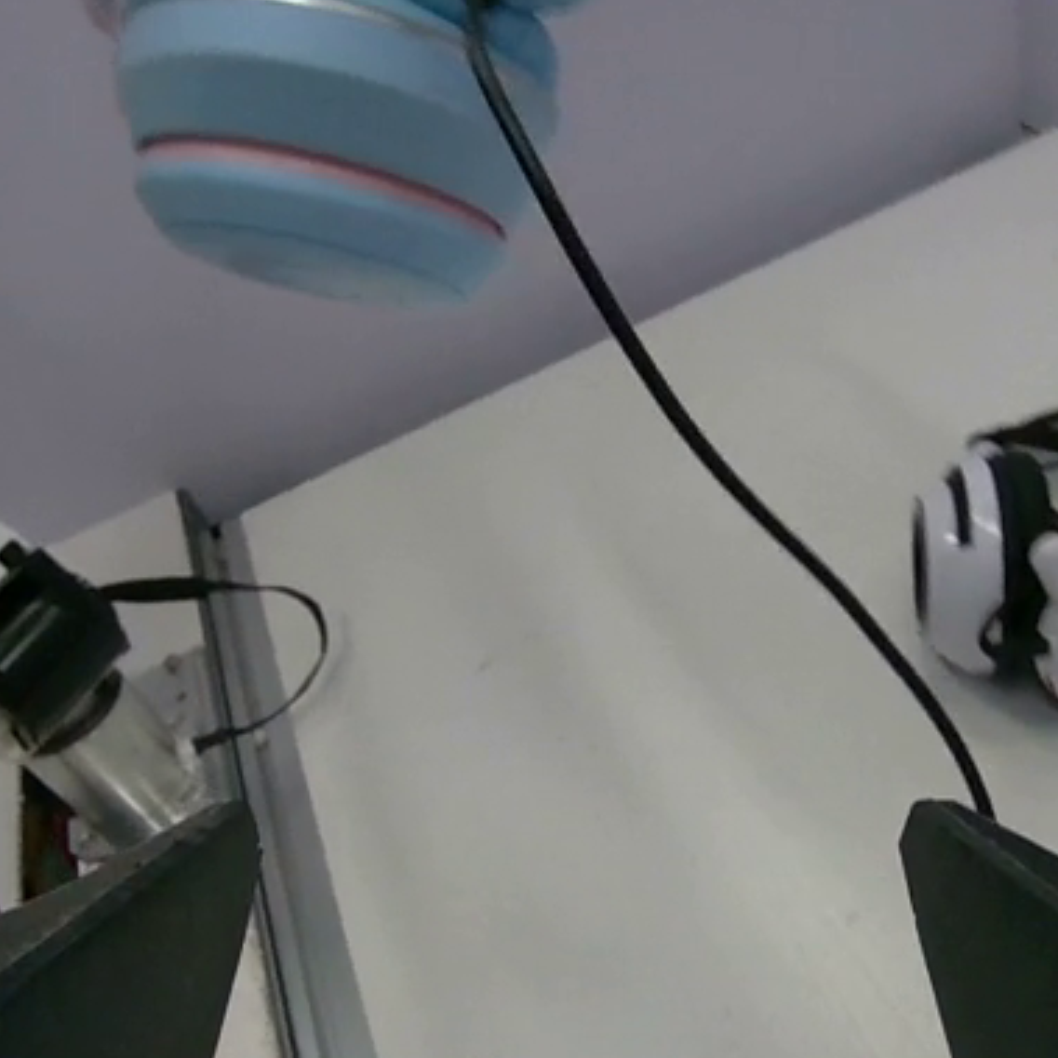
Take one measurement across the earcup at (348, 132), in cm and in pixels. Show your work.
Physical size ≈ 6.5 cm
Opposite edges: (132, 132), (498, 132)
Size in pixels = 498 - 132 = 366 px
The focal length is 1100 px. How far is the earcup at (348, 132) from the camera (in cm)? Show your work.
Distance from the camera = focal length · physical size / size in pixels = 1100 · 6.5 / 366 = 19.5 cm
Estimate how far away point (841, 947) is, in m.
0.449
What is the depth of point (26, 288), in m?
0.700
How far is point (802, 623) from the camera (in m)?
0.573
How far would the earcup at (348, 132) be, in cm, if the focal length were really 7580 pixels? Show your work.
Distance from the camera = focal length · physical size / size in pixels = 7580 · 6.5 / 366 = 134.6 cm
